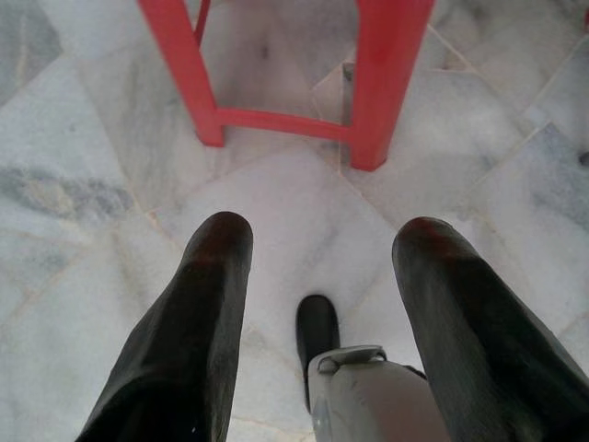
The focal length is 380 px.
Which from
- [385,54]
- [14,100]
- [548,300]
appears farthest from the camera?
[14,100]

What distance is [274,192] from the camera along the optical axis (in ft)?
2.168

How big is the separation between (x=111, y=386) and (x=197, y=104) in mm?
509

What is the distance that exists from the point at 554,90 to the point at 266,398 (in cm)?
74.0

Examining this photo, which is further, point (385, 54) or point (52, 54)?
point (52, 54)

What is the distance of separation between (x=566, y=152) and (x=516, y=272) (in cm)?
23.2

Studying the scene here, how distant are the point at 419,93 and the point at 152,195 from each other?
1.686 feet

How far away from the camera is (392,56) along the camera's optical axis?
34.8 centimetres

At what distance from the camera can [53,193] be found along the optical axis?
2.230 ft

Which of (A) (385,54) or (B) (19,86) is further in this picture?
(B) (19,86)

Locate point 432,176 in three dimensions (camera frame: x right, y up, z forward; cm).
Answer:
(23.6, 8.1, 65.7)

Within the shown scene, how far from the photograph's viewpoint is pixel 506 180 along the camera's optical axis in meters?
0.653

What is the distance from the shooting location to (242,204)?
2.168ft

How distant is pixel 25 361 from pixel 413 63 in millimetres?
763

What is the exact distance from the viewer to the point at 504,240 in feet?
2.106

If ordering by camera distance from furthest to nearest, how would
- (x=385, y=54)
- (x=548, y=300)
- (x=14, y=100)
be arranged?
(x=14, y=100)
(x=548, y=300)
(x=385, y=54)

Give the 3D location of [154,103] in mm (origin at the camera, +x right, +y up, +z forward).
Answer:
(-264, 220, 690)

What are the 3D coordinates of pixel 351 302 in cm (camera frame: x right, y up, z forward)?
(9.1, -13.5, 63.5)

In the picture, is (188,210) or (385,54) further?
(188,210)

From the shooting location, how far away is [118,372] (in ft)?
0.199

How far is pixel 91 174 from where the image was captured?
68.0 centimetres

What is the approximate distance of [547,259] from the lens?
0.636m

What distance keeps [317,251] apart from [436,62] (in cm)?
41.0
